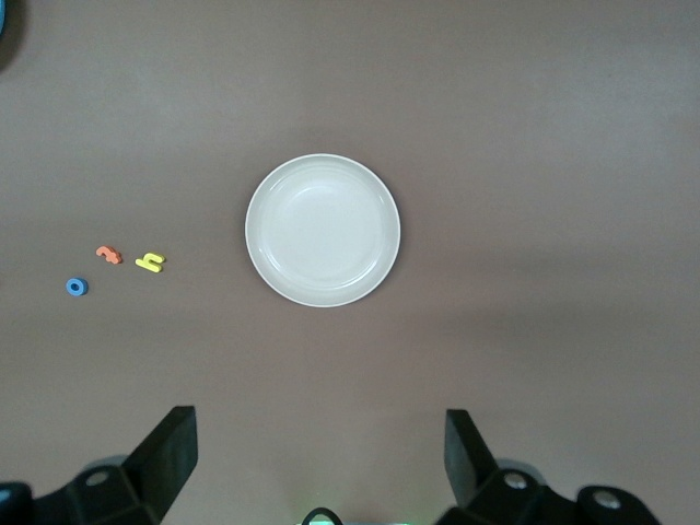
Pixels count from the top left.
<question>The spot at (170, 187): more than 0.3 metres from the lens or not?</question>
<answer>yes</answer>
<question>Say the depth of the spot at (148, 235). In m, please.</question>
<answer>~0.574 metres</answer>
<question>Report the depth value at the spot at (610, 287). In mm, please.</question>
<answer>~575 millimetres</answer>
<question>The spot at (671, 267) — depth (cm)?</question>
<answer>~56.6 centimetres</answer>
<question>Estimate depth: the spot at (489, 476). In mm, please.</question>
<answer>~111 millimetres</answer>
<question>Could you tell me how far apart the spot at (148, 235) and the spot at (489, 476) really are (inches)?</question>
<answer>~22.4 inches</answer>
